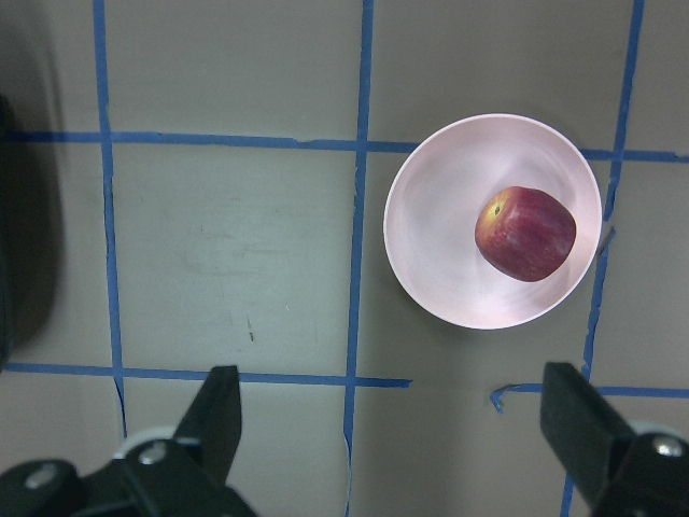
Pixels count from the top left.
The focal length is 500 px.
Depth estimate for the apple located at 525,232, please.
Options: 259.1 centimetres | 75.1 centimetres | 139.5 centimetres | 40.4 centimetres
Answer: 40.4 centimetres
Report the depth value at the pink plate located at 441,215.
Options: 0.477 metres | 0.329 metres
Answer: 0.477 metres
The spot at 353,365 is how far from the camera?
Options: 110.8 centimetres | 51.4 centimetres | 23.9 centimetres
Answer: 51.4 centimetres
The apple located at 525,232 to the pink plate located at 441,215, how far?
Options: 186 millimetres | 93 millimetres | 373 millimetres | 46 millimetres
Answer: 93 millimetres
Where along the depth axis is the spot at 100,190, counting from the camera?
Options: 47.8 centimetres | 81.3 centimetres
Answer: 47.8 centimetres
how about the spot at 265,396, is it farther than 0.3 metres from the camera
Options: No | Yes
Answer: Yes
